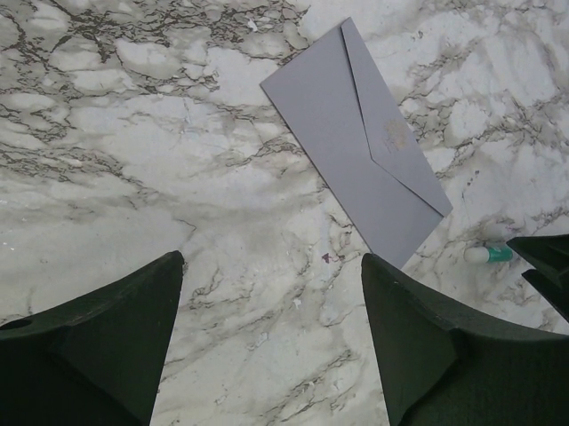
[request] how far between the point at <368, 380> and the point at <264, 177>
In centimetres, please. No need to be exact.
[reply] approximately 23 cm
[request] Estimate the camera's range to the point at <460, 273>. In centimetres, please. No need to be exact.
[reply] approximately 40 cm
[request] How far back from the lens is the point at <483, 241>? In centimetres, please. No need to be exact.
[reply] approximately 42 cm
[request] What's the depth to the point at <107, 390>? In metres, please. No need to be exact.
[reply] approximately 0.09 m
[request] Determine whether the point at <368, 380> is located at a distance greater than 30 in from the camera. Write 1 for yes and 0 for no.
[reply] 0
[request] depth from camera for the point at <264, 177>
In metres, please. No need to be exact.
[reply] approximately 0.28 m
